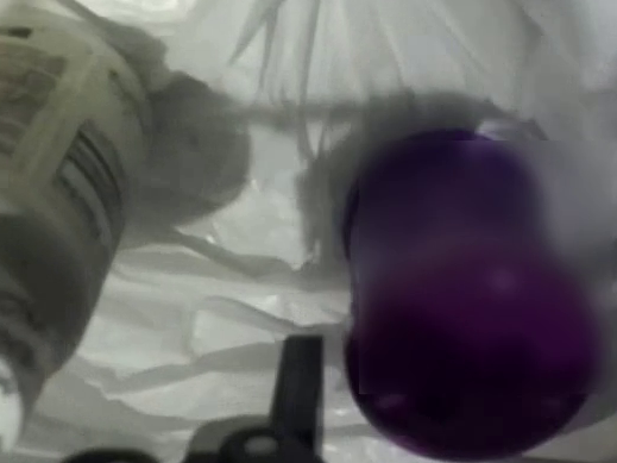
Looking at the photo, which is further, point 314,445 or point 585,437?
point 585,437

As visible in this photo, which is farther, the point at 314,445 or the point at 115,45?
the point at 115,45

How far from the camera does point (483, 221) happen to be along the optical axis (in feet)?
0.51

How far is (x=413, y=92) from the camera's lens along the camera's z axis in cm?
17.5

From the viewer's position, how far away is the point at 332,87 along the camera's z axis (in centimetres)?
17.6

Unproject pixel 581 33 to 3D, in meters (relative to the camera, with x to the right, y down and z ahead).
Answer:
(0.052, -0.038, 0.166)

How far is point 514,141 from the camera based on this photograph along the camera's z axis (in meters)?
0.18

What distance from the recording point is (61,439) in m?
0.21

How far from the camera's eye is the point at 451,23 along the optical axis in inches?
6.53

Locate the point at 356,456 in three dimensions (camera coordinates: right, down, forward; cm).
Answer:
(1.2, 5.6, 21.3)

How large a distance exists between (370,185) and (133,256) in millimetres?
56

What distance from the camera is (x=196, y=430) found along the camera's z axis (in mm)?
210

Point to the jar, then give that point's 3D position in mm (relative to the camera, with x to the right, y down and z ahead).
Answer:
(473, 296), at (28, 11, 144)

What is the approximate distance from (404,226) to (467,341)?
0.03 meters

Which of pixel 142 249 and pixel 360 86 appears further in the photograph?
pixel 142 249

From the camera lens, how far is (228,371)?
206 mm

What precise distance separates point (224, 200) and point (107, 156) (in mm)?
42
